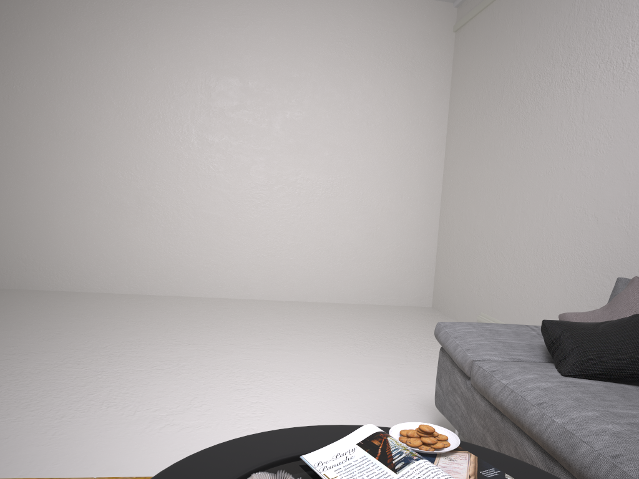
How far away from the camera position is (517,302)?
4.16m

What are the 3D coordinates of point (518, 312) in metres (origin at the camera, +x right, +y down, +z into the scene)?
(1.32, 0.54, 4.12)

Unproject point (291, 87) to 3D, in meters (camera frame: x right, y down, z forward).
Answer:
(-0.51, -1.54, 5.55)

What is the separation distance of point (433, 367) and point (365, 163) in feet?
8.80

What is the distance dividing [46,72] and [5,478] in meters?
4.37

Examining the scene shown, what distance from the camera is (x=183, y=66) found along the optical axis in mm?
5353

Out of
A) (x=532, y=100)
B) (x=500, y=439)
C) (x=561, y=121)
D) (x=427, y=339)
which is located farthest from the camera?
(x=427, y=339)

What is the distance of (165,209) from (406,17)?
313 centimetres

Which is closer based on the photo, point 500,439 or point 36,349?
point 500,439

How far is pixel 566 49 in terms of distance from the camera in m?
3.71

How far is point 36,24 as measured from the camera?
510 centimetres

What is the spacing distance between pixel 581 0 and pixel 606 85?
2.31ft

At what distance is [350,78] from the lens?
5641 millimetres

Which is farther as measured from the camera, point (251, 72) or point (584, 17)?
point (251, 72)

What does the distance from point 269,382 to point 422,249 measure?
3180 millimetres

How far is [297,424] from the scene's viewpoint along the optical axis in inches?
99.1

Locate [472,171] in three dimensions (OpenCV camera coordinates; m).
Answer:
(1.21, -0.64, 5.12)

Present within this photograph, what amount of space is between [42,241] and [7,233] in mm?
317

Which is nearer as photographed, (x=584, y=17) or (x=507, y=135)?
(x=584, y=17)

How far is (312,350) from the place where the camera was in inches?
150

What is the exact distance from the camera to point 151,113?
5.33 meters

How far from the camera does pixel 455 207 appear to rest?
5477 millimetres

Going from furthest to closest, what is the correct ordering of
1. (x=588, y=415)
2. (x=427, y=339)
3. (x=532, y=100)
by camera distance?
(x=427, y=339) → (x=532, y=100) → (x=588, y=415)
